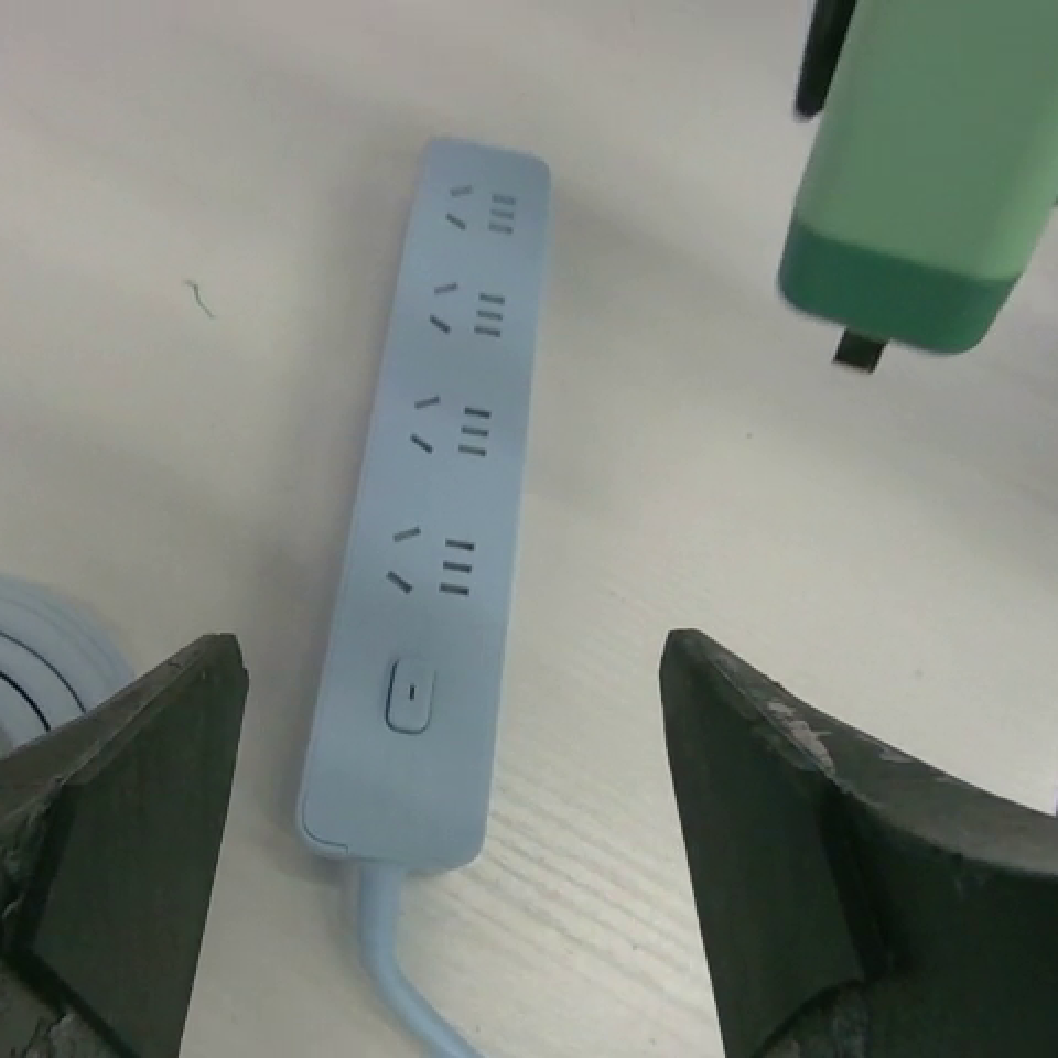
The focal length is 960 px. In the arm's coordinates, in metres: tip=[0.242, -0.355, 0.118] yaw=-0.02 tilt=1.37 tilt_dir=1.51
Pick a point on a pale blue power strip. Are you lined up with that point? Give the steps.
Pale blue power strip: at (400, 748)
Going straight down, the gripper lands at: (397, 776)
Offset right in the picture ≈ 0.001 m
Offset up in the picture ≈ 0.006 m
Picture right, in the arm's axes = (cos(yaw), sin(yaw)) = (cos(-0.02), sin(-0.02)) = (1.000, -0.020)
Picture up, in the arm's axes = (-sin(yaw), cos(yaw)) = (0.020, 1.000)
Move = offset right × picture right + offset up × picture up = 0.001 × (1.000, -0.020) + 0.006 × (0.020, 1.000) = (0.001, 0.006) m
Target = tip + move = (0.242, -0.355) + (0.001, 0.006) = (0.243, -0.349) m
Distance to move = √(0.001² + 0.006²) = 0.006 m
Lined up (within 0.02 m)? 0.006 < 0.02, so yes
